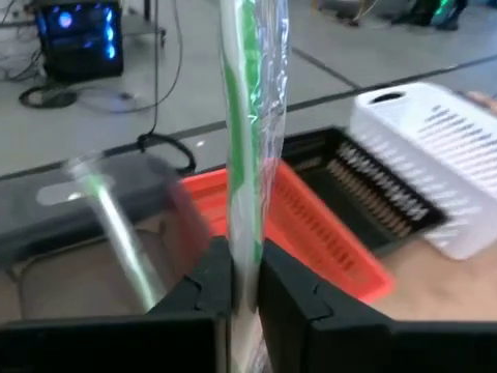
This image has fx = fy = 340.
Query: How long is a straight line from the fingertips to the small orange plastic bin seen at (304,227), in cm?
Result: 20.1cm.
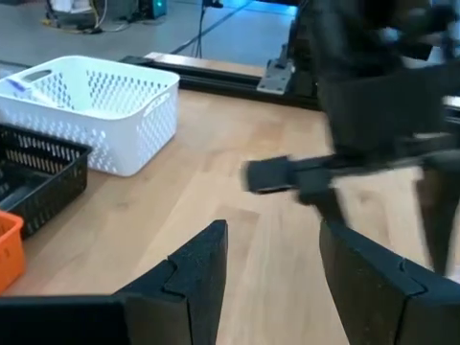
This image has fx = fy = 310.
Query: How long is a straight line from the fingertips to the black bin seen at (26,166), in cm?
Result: 38.3cm.
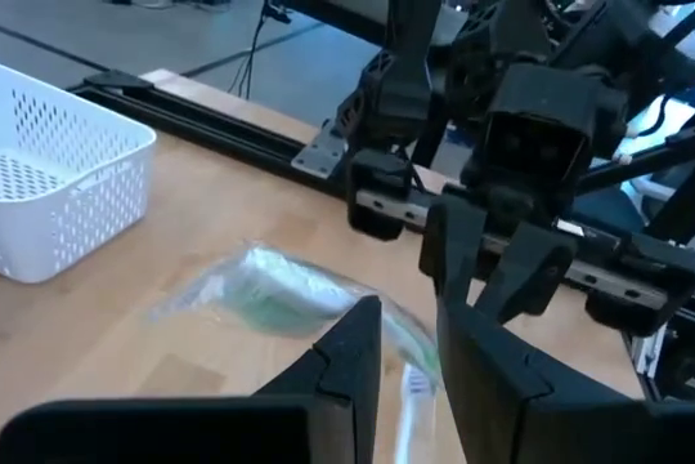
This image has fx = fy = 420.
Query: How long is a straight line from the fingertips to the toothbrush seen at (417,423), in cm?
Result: 24.4cm.
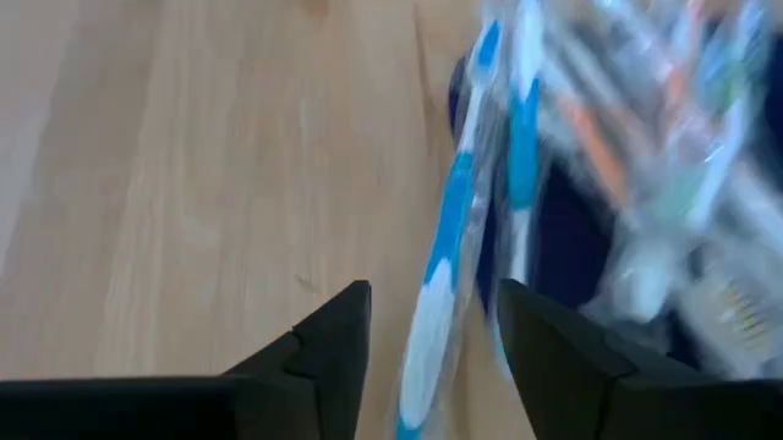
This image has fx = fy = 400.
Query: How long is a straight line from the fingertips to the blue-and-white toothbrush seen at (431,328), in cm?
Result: 4.3cm.
